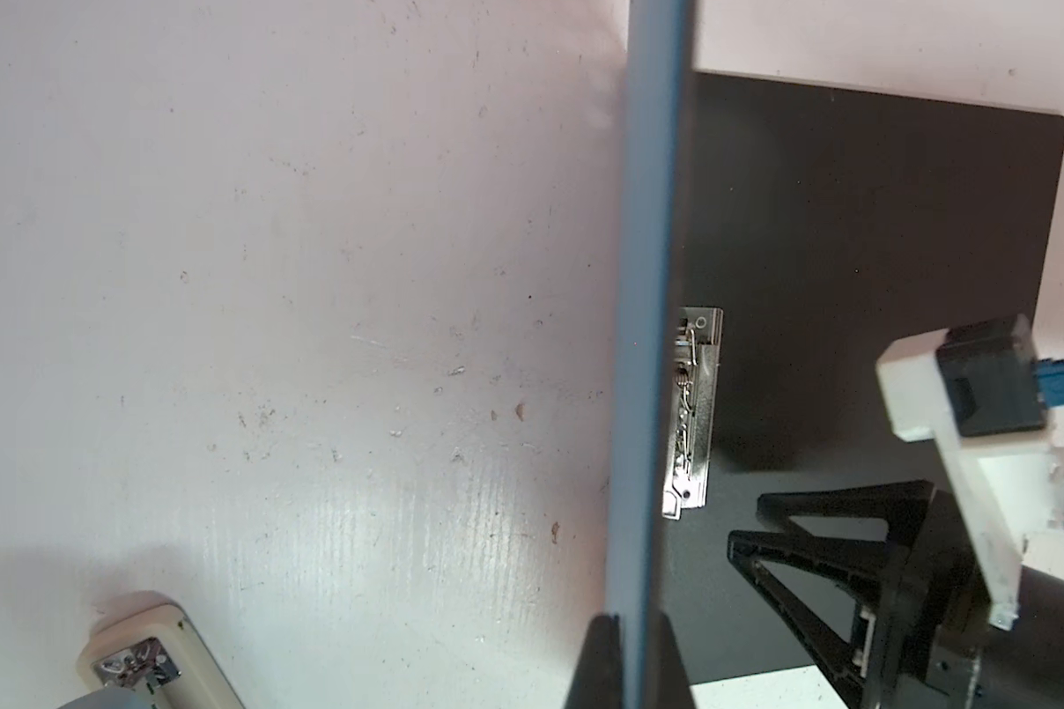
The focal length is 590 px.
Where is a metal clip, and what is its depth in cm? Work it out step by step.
Pixel: (699, 319)
Opposite edges: (683, 509), (700, 307)
Apparent size = sqrt((700 - 683)^2 + (509 - 307)^2) = 203 px
Actual size ≈ 10.2 cm
Depth = focal length * actual size / apparent size = 590 * 10.2 / 203 = 29.6 cm
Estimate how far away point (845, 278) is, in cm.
31.3
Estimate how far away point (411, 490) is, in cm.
27.8
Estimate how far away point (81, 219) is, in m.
0.227
